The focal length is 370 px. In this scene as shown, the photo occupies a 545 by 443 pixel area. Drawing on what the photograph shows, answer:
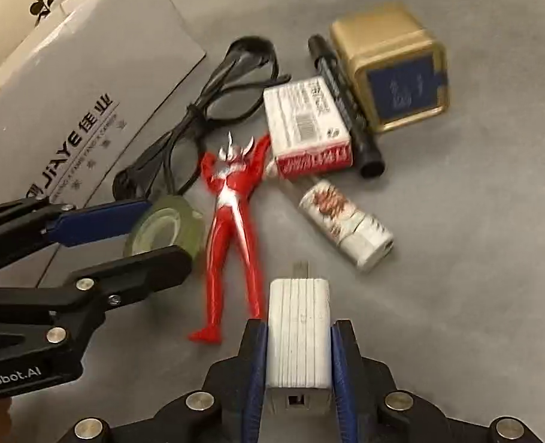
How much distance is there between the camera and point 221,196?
191mm

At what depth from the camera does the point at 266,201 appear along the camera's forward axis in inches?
7.71

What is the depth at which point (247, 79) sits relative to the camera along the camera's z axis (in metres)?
0.264

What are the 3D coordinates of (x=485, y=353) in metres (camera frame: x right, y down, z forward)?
(0.079, 0.049, 0.114)

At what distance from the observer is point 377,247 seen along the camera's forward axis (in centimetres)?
14.4

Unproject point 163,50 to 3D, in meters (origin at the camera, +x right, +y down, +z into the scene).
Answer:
(-0.097, -0.150, 0.290)

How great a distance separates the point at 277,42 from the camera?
28.2 centimetres

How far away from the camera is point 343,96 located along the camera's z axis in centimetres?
19.3

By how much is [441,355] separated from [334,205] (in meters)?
0.079

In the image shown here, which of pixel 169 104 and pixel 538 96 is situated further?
pixel 169 104

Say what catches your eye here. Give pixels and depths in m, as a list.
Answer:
- white charger plug (299, 339): 0.101 m

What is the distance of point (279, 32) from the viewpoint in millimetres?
291

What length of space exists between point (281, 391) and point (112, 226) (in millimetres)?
132

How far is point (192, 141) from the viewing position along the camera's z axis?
0.252 meters

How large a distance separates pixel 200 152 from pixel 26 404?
22.3cm

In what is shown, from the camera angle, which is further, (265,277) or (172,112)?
(172,112)

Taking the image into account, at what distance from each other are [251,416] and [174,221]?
115 mm
